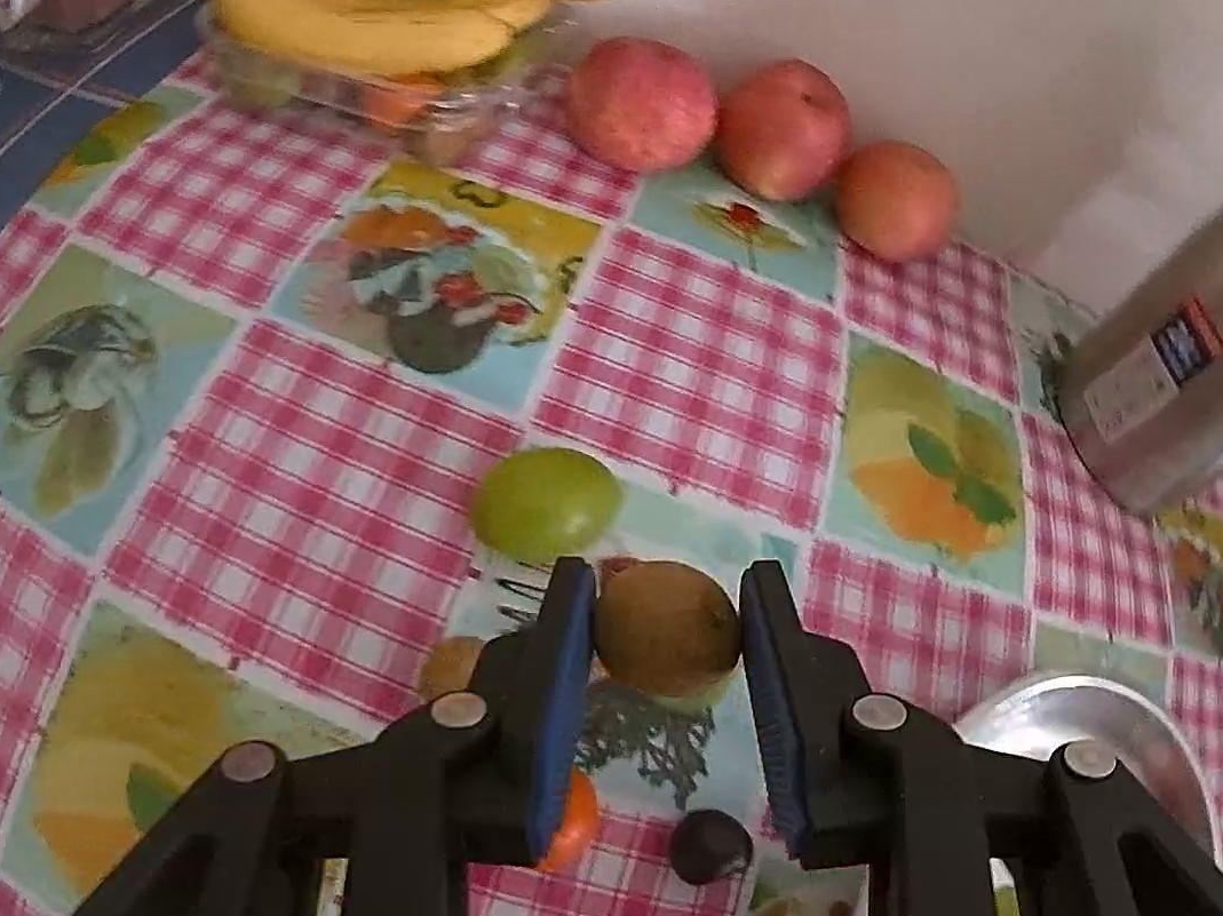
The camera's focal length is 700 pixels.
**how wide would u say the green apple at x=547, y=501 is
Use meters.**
0.046 meters

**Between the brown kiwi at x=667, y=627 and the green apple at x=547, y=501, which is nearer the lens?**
the brown kiwi

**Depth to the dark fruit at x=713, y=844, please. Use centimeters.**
18.9 centimeters

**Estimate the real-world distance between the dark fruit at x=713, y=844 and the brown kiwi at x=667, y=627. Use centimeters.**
12.8 centimeters

